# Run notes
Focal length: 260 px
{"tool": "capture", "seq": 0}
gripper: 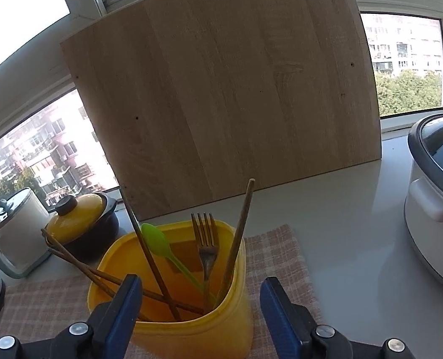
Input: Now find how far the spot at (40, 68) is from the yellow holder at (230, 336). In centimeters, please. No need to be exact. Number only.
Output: 57
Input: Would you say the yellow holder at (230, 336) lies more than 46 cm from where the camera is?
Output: No
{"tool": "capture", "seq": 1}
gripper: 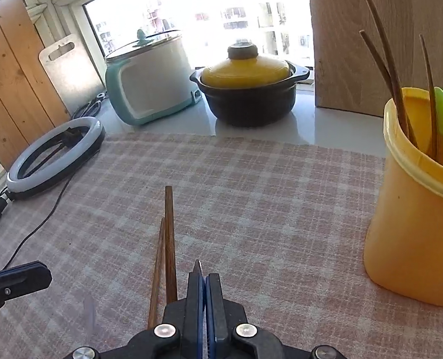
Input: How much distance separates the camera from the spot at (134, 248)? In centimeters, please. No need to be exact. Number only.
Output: 27
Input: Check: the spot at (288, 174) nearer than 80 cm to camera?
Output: Yes
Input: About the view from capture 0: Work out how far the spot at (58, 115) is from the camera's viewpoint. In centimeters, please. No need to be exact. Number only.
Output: 54
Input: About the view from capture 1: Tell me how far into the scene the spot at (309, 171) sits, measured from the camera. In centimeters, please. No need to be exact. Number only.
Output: 31
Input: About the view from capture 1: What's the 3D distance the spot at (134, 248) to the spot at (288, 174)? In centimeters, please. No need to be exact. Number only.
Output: 20
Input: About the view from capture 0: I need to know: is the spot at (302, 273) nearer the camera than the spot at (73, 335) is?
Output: No
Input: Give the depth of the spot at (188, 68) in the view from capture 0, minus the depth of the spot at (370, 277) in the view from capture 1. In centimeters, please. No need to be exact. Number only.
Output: 22
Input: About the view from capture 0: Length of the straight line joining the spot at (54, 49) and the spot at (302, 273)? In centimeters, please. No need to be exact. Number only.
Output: 59
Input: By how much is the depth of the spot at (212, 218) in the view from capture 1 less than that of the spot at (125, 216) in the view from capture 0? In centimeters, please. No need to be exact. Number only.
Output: 28
